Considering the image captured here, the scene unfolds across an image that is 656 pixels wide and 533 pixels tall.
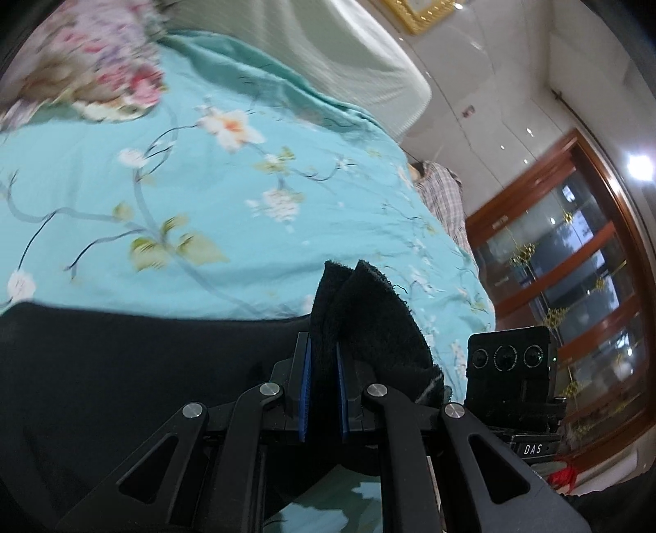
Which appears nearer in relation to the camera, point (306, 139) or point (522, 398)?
point (522, 398)

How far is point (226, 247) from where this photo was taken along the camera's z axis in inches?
8.23

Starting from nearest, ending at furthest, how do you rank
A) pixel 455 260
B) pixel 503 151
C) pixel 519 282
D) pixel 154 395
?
pixel 154 395
pixel 455 260
pixel 503 151
pixel 519 282

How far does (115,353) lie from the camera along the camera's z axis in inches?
3.96

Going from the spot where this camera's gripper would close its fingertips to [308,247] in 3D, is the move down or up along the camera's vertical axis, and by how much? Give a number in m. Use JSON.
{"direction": "up", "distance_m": 0.065}

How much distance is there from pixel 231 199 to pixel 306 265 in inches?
4.17

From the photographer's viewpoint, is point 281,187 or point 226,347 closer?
point 226,347

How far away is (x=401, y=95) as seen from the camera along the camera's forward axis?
646 mm

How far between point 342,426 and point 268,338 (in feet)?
0.41

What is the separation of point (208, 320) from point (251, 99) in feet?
1.34

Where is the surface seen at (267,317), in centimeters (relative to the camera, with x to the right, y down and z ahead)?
(-4.5, 3.5, 20.3)

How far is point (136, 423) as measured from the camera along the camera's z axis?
0.09 metres

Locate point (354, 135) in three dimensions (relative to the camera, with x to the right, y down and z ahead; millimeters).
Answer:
(81, -355, 564)

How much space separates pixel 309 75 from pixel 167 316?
56.4cm

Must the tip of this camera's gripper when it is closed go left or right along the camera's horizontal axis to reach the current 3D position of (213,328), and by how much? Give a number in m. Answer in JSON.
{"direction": "left", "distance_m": 0.073}

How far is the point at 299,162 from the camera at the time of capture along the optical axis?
0.35m

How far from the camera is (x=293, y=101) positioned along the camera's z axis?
1.377 feet

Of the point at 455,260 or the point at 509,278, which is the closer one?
the point at 455,260

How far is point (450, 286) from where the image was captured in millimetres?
463

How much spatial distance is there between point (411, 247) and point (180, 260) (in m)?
0.39

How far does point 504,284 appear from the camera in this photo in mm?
1810

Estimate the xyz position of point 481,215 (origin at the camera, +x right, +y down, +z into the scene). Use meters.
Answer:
(1.233, -0.463, 1.631)

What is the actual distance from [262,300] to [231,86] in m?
0.38

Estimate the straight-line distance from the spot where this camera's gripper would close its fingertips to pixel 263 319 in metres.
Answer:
0.08

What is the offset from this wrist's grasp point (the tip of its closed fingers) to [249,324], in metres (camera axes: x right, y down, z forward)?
(-0.054, 0.002, 0.049)

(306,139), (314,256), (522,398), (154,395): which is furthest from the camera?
(306,139)

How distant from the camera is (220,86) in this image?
312mm
